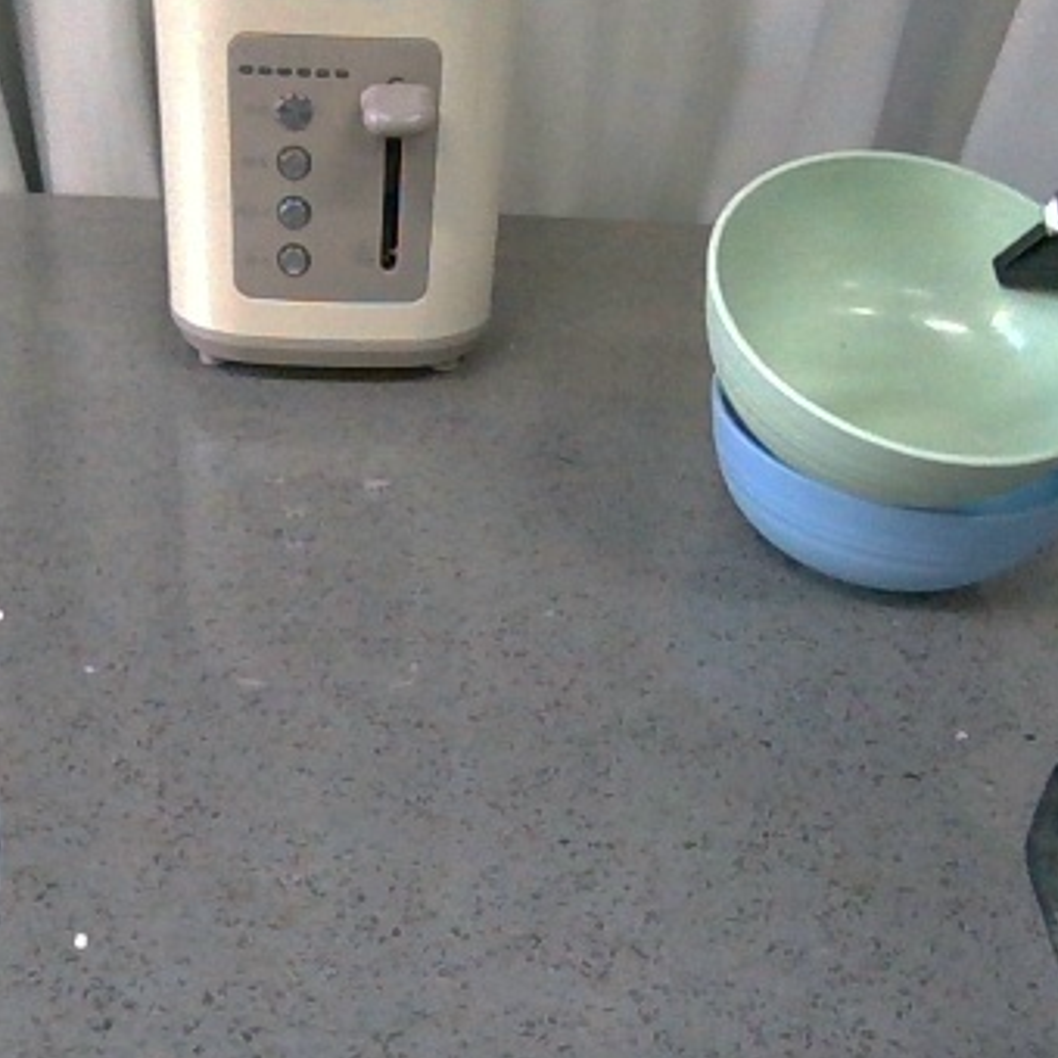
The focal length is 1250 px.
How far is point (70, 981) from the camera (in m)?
0.30
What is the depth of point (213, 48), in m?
0.49
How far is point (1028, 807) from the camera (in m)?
0.36
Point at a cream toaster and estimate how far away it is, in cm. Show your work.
Location: (334, 23)
Edges: (163, 129), (502, 129)
Apparent span = 502 − 163 = 339 px
Physical span ≈ 14.1 cm
Distance = focal length × physical span / apparent span = 1250 × 14.1 / 339 = 52.0 cm
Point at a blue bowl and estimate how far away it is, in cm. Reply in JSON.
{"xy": [879, 546], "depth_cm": 41.6}
